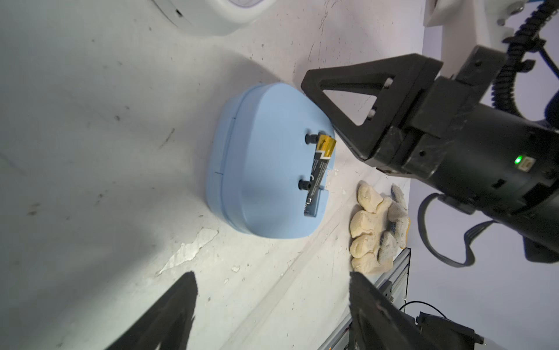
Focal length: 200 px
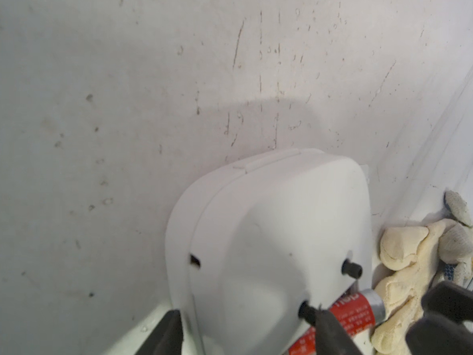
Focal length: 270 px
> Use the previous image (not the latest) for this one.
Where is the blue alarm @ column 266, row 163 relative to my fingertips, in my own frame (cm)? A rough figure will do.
Go 0 cm to the left, 4 cm up and 4 cm forward.
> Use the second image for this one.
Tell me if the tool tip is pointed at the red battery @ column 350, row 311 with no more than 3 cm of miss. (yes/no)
No
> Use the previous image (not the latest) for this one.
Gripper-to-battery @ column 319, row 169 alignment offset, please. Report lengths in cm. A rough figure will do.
It needs 3 cm to the right and 3 cm up.
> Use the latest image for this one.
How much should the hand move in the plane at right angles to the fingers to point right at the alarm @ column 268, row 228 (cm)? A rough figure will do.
Just 1 cm to the right and 3 cm up.
